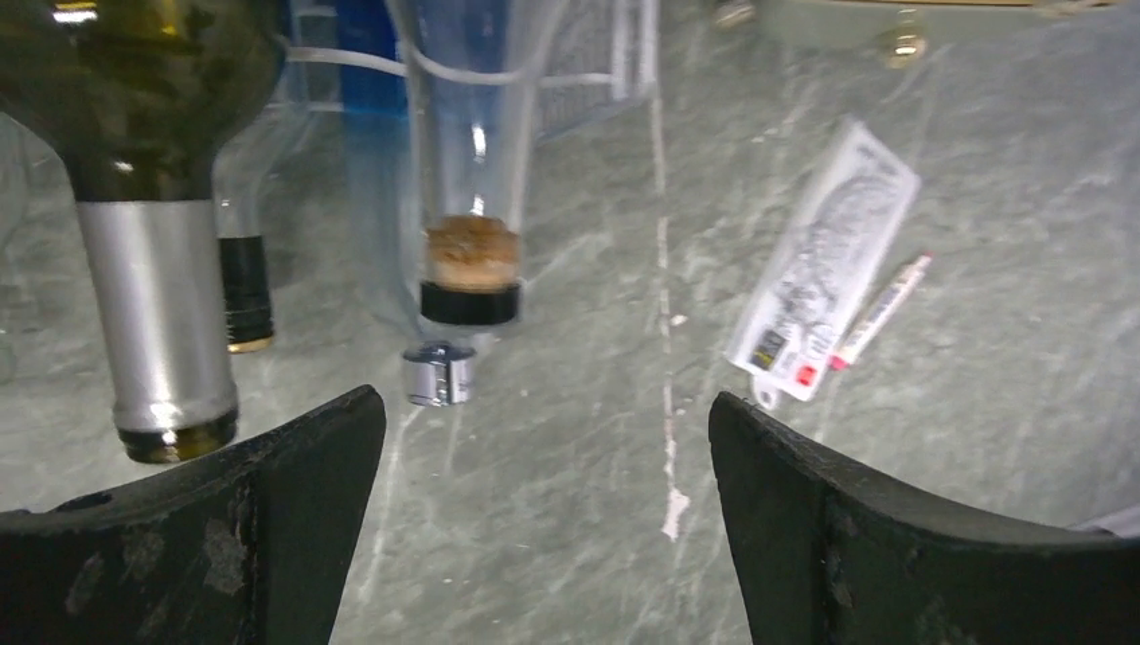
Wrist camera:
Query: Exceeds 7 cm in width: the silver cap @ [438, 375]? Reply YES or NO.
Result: NO
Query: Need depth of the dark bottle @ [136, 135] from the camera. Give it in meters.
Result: Approx. 0.130 m
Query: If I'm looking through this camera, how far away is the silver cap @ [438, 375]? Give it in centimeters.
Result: Approx. 26.3 cm
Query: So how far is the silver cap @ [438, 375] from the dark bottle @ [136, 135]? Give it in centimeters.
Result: Approx. 15.4 cm
